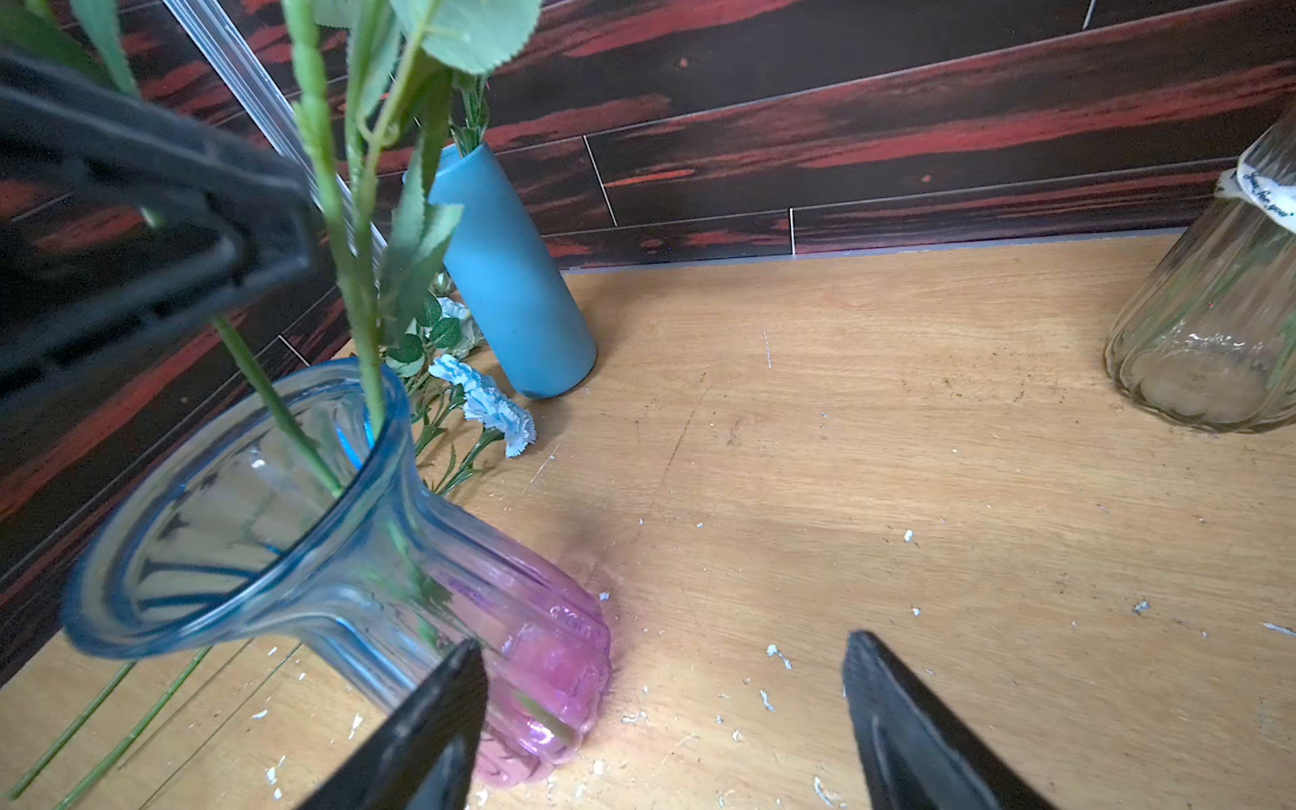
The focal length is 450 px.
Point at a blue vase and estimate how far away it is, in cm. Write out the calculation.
Position in the image: (501, 265)
Opposite edges: (461, 294), (545, 247)
Size in the image = sqrt((545 - 461)^2 + (294 - 247)^2) = 96 px
True size ≈ 8.4 cm
Depth = focal length * true size / size in the image = 450 * 8.4 / 96 = 39.4 cm
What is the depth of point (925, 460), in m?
0.321
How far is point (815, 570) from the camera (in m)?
0.293
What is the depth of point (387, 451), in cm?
14.6
